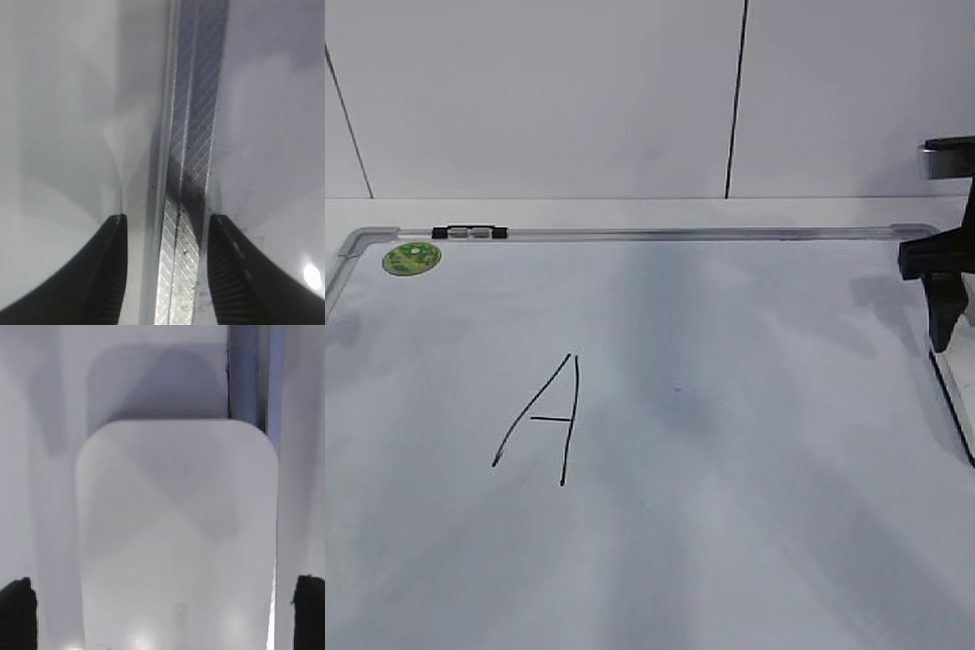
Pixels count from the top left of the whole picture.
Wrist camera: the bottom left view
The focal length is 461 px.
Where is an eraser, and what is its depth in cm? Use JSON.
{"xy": [176, 583], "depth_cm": 14.9}
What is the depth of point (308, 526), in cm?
19.4
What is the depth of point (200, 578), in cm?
14.9
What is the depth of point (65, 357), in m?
0.154
